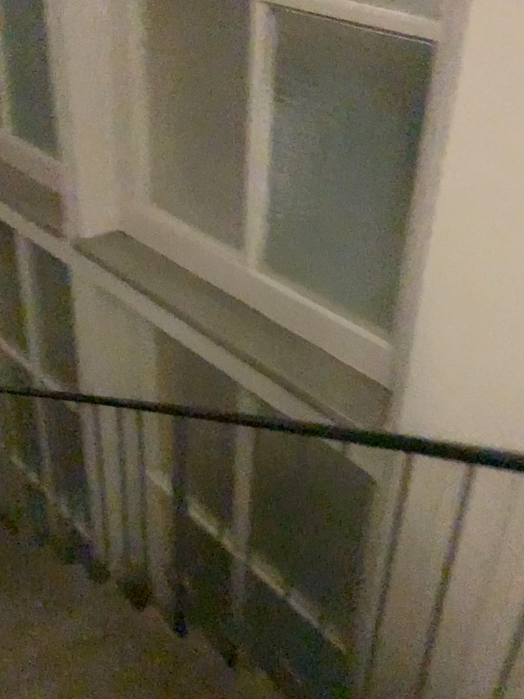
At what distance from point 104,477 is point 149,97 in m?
1.84

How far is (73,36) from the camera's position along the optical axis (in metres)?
2.67

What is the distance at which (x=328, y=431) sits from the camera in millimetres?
2118

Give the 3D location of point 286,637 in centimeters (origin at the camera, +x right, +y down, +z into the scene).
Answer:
(7, 80, 229)

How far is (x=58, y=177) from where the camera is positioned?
9.94 ft

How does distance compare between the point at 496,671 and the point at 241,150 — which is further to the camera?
the point at 241,150

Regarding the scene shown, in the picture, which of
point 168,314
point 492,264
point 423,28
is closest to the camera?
point 492,264

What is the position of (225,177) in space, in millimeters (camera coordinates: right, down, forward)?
(-118, -563, 2615)

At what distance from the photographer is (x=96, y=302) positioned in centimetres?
346

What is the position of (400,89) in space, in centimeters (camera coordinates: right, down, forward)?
(33, -62, 191)

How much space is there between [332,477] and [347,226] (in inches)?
27.6

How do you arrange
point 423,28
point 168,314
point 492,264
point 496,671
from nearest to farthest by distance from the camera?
1. point 492,264
2. point 423,28
3. point 496,671
4. point 168,314

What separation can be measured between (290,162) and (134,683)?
1648 mm

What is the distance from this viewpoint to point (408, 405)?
200 centimetres

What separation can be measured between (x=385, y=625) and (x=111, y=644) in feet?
3.37

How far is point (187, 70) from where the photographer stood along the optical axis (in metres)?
2.51

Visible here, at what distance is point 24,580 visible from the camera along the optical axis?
3.58 m

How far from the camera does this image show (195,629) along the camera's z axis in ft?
8.87

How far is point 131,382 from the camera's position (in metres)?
3.40

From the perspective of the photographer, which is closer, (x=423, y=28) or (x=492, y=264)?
(x=492, y=264)

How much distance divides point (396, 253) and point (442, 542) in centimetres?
73

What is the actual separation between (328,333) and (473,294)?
2.52 ft

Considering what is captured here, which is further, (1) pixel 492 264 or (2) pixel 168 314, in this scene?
(2) pixel 168 314
